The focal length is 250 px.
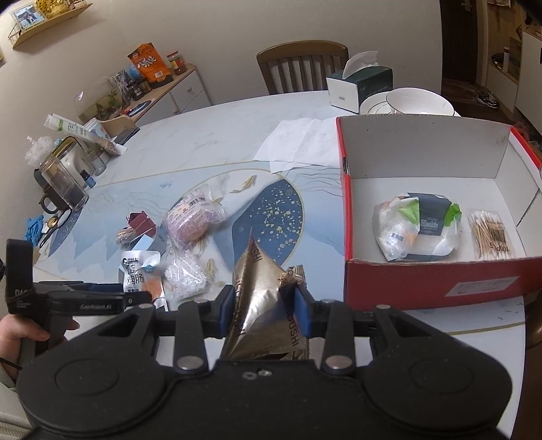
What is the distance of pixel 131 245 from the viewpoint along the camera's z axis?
393 millimetres

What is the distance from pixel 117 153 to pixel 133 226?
48.7cm

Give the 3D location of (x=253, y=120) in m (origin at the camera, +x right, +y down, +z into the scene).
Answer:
(-0.030, -0.262, 0.557)

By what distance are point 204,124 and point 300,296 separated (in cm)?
62.6

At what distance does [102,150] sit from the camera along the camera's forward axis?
0.67 meters

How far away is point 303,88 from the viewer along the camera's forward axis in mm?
1141

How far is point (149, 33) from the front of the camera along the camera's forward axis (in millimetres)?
957

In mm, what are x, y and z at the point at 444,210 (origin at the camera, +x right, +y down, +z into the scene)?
(196, -24, 227)

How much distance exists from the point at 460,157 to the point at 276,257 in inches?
12.22

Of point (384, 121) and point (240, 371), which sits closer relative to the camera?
point (240, 371)

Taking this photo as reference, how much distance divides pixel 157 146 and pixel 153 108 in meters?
0.42

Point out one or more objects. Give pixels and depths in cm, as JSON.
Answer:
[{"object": "gold packet", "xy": [261, 304], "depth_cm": 12.6}, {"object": "red box", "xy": [437, 281], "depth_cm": 16.6}]

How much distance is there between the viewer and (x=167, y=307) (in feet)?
1.02

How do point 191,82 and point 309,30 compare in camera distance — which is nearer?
point 309,30

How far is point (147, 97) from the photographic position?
3.247ft

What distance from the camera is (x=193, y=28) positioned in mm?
943

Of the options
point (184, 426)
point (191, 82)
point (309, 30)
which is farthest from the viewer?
point (191, 82)

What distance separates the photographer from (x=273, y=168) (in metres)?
0.42
